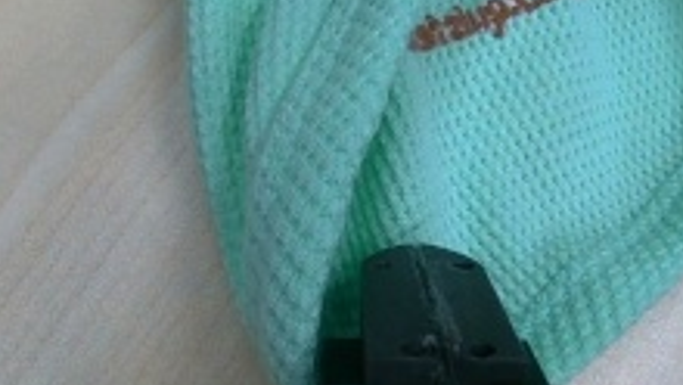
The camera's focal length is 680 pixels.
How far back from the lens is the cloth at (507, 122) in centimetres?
Looks like 10.9 cm.
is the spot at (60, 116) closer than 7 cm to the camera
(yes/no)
No.
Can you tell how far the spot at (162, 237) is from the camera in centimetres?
It's roughly 11.3 cm from the lens.
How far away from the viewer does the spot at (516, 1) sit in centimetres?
The depth is 11.8 cm.
